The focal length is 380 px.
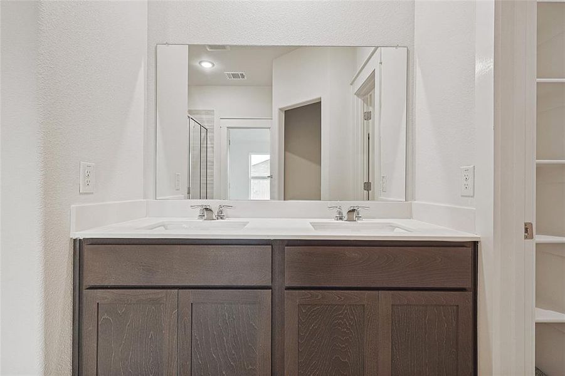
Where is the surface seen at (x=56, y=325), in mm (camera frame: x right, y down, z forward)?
(-792, 482, 1319)

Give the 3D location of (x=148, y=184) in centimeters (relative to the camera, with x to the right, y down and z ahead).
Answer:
(-74, -2, 207)

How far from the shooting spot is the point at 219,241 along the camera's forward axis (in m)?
1.43

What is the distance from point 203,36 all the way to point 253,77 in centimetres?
36

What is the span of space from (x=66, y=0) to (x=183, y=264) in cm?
104

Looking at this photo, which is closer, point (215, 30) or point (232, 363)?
point (232, 363)

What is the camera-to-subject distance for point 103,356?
55.2 inches

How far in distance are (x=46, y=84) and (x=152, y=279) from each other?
2.52ft

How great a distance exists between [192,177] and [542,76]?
5.76ft

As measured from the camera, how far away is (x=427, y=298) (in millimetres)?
1408

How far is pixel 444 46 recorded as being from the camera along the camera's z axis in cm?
173

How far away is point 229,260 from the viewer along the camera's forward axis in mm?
1429

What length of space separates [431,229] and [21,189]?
1.56 metres

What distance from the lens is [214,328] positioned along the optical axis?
1412 mm

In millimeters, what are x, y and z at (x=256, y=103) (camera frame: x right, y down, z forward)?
(-143, -469, 2098)

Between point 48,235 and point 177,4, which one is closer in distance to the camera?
point 48,235

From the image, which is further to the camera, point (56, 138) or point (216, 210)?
point (216, 210)

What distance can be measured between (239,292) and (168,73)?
1.30 meters

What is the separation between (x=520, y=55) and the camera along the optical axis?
132cm

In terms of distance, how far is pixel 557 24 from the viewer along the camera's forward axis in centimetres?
165

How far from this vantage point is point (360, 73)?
81.7 inches
